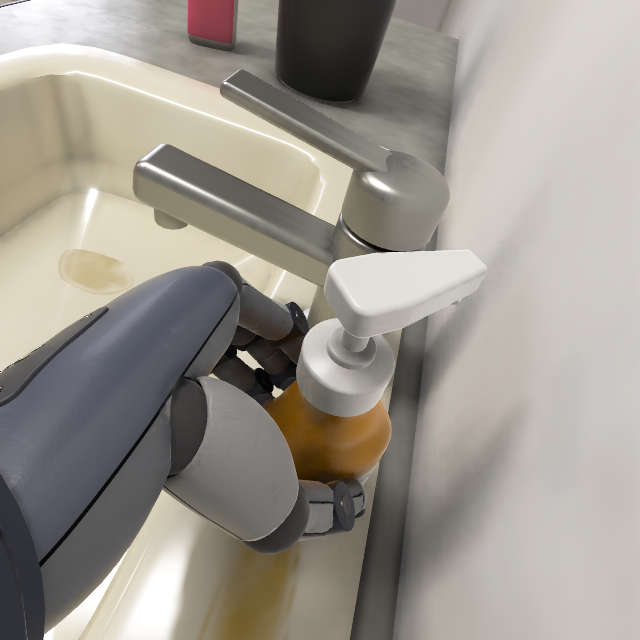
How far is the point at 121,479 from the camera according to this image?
0.245ft

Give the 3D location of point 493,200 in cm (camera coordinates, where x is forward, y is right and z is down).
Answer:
(29.1, 11.9, -8.2)

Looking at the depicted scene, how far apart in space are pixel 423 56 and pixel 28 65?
72.4 centimetres

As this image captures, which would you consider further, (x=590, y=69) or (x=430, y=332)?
(x=430, y=332)

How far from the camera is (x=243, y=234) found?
0.800 ft

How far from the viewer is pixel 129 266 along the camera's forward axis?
0.487 metres

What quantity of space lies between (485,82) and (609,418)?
482mm

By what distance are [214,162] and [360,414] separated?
46.5cm

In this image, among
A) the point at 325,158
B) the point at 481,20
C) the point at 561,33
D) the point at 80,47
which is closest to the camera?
the point at 561,33

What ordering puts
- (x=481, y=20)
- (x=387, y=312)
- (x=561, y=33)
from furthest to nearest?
(x=481, y=20) → (x=561, y=33) → (x=387, y=312)

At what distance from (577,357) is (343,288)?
86 mm

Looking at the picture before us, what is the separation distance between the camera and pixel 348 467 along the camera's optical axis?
0.544ft

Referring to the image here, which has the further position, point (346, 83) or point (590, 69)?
point (346, 83)

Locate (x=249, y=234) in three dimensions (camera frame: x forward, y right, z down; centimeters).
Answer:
(24.3, -4.0, -4.9)

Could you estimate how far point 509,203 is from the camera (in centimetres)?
25.6

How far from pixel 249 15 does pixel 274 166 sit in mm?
487

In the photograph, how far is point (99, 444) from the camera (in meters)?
0.074

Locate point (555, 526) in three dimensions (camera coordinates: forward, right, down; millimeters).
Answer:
(121, 67, 59)

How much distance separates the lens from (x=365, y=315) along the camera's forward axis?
10.6 centimetres

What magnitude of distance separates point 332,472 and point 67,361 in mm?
108

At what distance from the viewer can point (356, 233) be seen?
0.219 m

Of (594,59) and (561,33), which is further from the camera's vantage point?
(561,33)

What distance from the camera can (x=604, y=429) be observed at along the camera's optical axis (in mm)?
115
